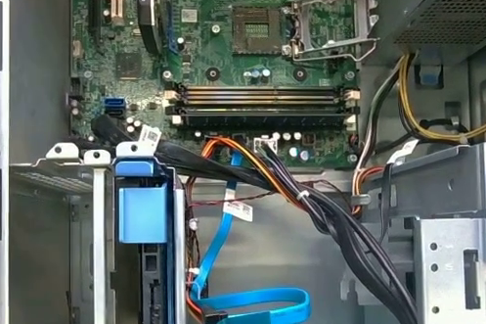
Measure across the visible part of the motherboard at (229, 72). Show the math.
Physical size ≈ 24.2 cm
Edge pixels: (71, 72), (356, 72)
Size in the image = 356 − 71 = 285 px
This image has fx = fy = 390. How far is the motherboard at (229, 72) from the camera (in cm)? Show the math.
Depth = focal length × physical size / size in the image = 390 × 24.2 / 285 = 33.1 cm
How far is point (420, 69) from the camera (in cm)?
34.6
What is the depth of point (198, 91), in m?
0.32
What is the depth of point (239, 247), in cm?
34.3
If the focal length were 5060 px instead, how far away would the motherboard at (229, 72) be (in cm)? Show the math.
Depth = focal length × physical size / size in the image = 5060 × 24.2 / 285 = 429.7 cm
